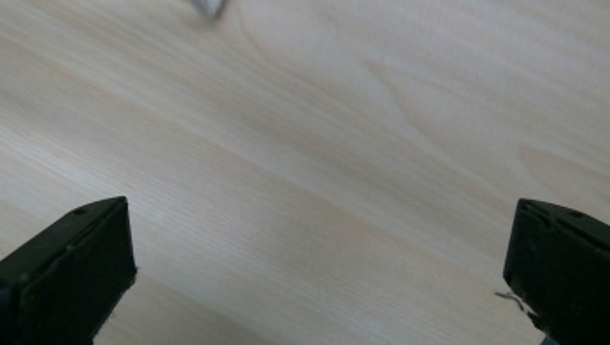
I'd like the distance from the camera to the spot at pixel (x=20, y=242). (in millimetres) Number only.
200
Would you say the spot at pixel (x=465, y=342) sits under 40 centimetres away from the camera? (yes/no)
yes
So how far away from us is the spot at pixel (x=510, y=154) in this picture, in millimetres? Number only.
191
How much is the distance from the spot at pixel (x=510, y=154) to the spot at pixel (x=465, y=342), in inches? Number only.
3.9
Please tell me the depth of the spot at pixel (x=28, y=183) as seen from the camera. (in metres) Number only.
0.198
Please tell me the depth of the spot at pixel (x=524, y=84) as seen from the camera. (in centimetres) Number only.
18.9
